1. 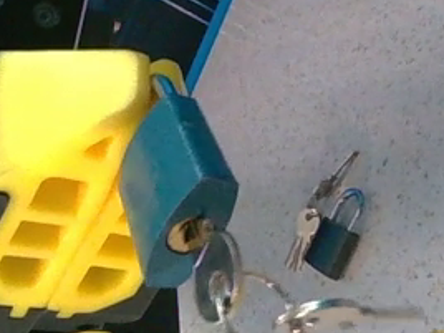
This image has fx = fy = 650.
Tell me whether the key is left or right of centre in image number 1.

Right.

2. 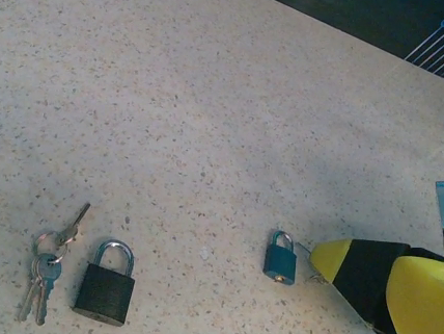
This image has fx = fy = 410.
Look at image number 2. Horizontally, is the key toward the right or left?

Left.

